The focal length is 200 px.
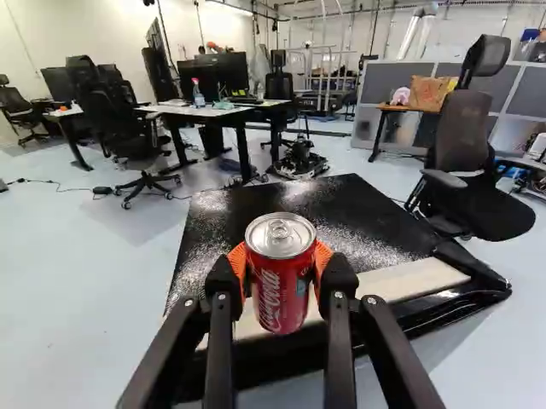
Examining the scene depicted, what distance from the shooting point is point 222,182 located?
7.857ft

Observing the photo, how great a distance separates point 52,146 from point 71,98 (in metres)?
2.89

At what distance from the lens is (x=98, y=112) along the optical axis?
150.3cm

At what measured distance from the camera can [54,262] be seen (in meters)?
1.39

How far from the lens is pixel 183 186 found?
2.33 m

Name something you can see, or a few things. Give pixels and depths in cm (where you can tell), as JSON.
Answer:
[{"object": "glossy black lip", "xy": [461, 300], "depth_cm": 27.7}, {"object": "brown paper bag", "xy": [431, 93], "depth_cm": 218.0}, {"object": "pale strip", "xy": [409, 279], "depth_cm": 29.4}, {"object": "clear bottle", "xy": [198, 95]}, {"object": "red can", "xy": [281, 294], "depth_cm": 16.0}]

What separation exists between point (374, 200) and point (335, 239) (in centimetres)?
18.5

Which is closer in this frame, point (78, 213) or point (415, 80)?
point (78, 213)

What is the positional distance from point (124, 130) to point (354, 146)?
3154 mm

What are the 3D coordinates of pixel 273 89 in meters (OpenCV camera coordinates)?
(-0.083, -1.475, 2.411)

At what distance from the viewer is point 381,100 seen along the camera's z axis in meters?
2.89

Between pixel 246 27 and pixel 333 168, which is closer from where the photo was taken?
pixel 333 168

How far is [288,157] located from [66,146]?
453.4 centimetres

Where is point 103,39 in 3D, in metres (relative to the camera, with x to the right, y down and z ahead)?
(-3.721, -3.655, 4.099)

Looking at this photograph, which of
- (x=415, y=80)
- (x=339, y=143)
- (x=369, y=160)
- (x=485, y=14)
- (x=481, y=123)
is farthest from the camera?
(x=485, y=14)

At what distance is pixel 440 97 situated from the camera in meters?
2.15

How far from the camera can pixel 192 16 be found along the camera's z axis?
5.06 meters

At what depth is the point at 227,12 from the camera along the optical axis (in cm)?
560.0
